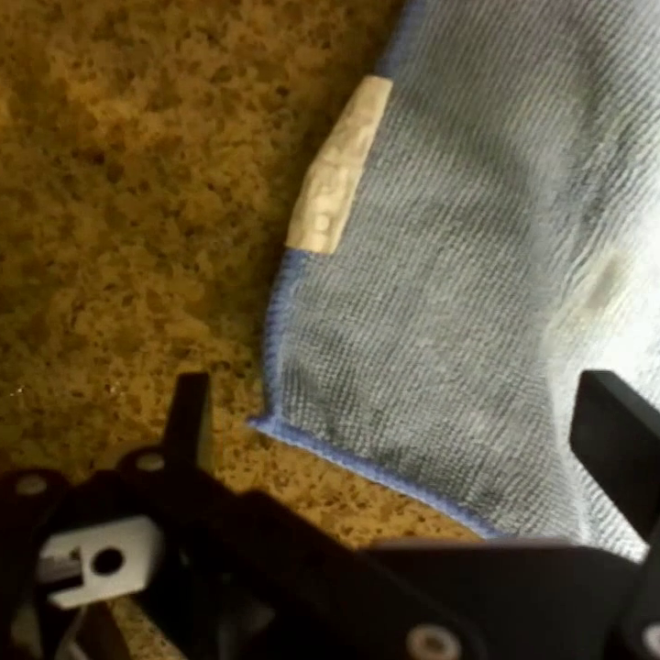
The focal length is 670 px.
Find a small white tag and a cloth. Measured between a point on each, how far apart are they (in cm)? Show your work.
Small white tag: at (337, 166), depth ~ 16.9 cm
Cloth: at (602, 214), depth ~ 18.1 cm
Gap across the image ~ 7.3 cm
Depth gap = 18.1 - 16.9 = 1.2 cm
Total distance = sqrt(gap across the image**2 + depth gap**2) = sqrt(7.3**2 + 1.2**2) = 7.4 cm
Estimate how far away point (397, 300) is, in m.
0.185
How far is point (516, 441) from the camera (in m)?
0.188
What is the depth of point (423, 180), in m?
0.181
